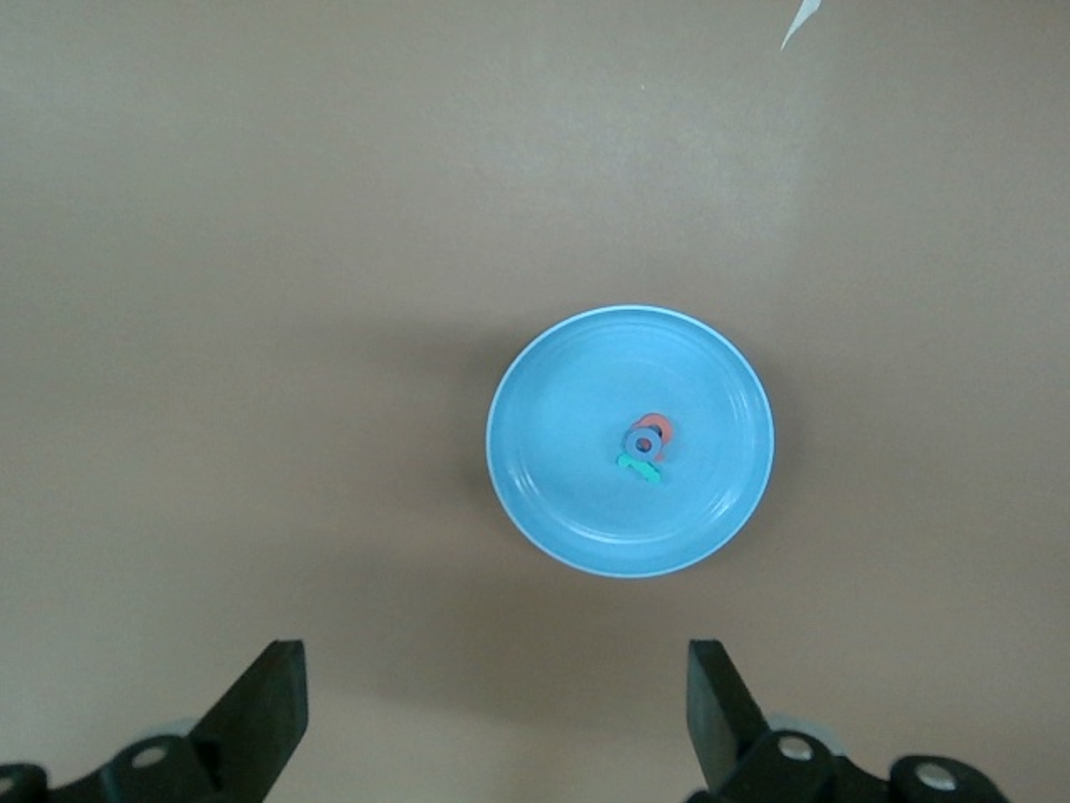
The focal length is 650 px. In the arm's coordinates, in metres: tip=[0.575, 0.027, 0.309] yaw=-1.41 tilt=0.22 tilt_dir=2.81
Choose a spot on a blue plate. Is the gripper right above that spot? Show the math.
Blue plate: pixel (614, 514)
Going straight down, the gripper lands at: (569, 377)
Error right in the image: about 0.033 m
Error up in the image: about -0.104 m
Image right, in the arm's axes = (cos(yaw), sin(yaw)) = (cos(-1.41), sin(-1.41)) = (0.160, -0.987)
Image up, in the arm's axes = (-sin(yaw), cos(yaw)) = (0.987, 0.160)
Move = error right * image right + error up * image up = 0.033 * (0.160, -0.987) + (-0.104) * (0.987, 0.160) = (-0.097, -0.049) m
Target = tip + move = (0.575, 0.027) + (-0.097, -0.049) = (0.478, -0.022) m
Distance to move = sqrt((-0.097)^2 + (-0.049)^2) = 0.109 m
Lined up (within 0.02 m)? 0.109 >= 0.02, so no
